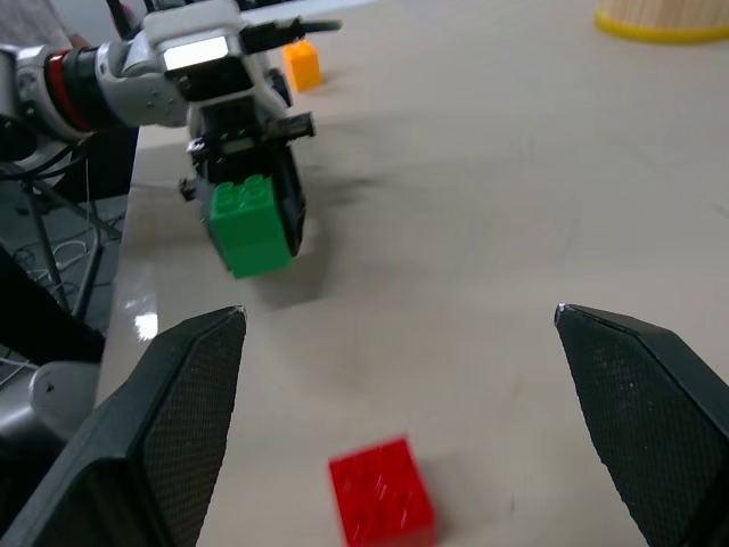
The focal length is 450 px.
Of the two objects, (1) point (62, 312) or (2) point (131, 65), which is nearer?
(2) point (131, 65)

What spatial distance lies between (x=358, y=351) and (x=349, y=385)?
2.0 cm

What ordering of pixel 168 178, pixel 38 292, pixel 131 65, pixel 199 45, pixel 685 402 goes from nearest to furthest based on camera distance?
pixel 685 402 → pixel 199 45 → pixel 131 65 → pixel 168 178 → pixel 38 292

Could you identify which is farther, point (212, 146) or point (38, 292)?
point (38, 292)

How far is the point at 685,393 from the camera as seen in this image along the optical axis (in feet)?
0.21

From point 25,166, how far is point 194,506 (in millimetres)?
388

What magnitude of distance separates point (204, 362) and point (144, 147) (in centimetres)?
43.0

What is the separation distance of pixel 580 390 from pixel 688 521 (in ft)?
0.10

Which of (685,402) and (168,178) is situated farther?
(168,178)

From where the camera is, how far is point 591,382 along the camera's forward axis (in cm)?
8.7

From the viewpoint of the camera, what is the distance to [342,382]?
218 millimetres

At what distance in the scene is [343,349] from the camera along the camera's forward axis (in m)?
0.23

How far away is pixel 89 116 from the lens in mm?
327

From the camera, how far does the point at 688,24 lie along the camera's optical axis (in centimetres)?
46.7

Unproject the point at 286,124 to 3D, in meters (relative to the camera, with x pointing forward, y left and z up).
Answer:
(0.275, 0.046, 0.090)

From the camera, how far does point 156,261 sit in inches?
12.09

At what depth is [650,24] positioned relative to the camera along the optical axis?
0.48 metres

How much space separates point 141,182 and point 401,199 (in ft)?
0.75

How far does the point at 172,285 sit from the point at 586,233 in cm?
25.8

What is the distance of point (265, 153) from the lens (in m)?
0.28

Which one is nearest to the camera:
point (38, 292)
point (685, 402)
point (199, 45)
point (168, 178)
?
point (685, 402)

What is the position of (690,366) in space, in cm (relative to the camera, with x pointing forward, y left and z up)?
(6.8, -5.0, -1.4)

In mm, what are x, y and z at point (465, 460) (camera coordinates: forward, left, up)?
(179, -41, -74)
